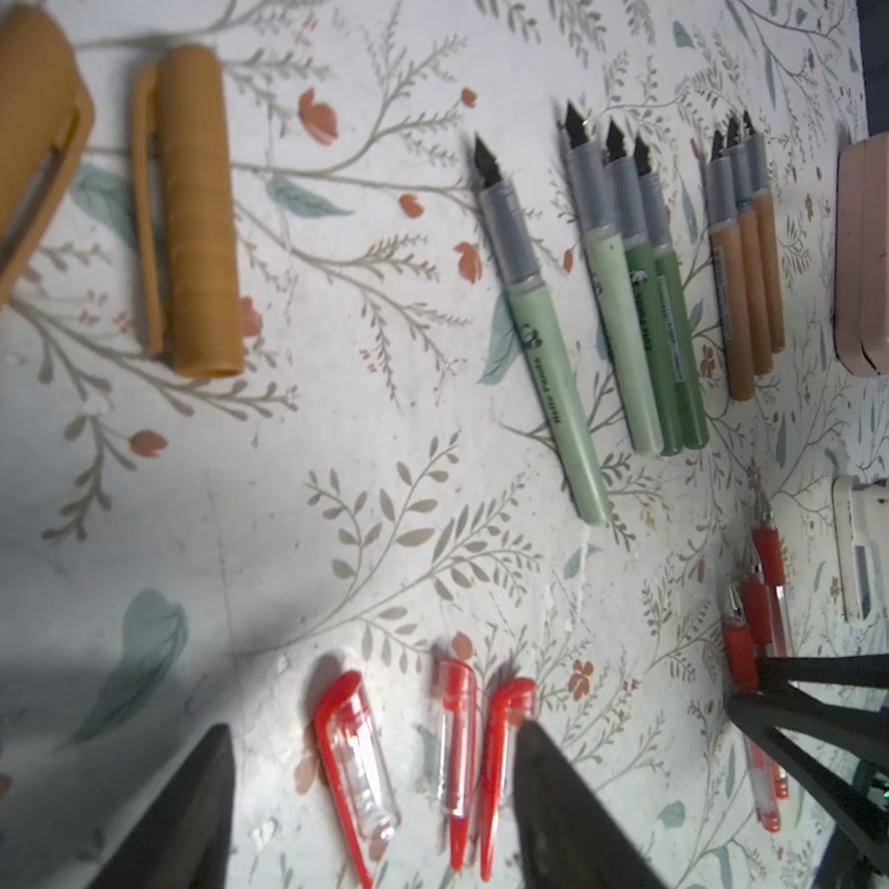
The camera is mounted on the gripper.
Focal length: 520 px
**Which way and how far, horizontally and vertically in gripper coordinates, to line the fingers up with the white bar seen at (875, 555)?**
It's 346 millimeters right and 127 millimeters down in the gripper's frame.

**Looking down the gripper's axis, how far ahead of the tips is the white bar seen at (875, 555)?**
Roughly 223 millimeters.

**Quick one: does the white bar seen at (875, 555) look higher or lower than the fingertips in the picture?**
The white bar seen at (875, 555) is higher in the picture.

